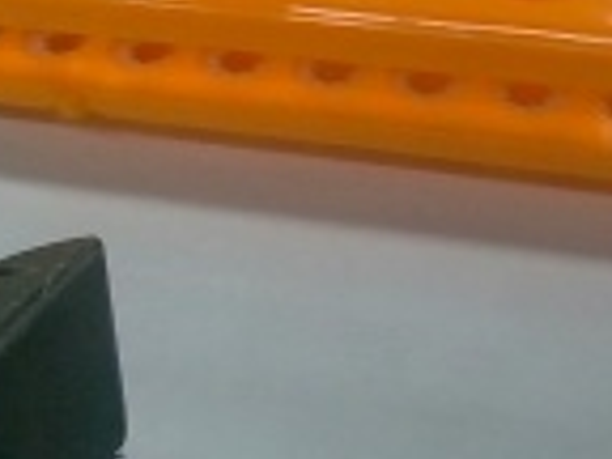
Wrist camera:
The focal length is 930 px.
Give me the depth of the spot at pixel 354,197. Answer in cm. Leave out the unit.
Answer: 21.3
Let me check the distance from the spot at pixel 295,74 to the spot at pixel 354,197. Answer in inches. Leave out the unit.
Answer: 1.2
